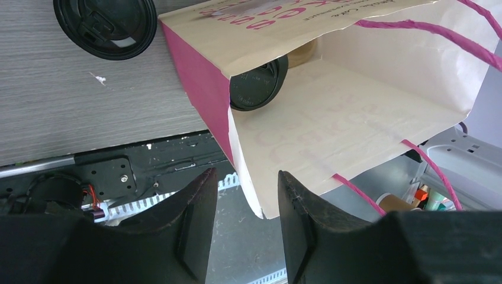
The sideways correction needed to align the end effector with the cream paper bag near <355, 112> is 0.112 m to the right.
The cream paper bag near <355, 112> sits 0.268 m from the camera.
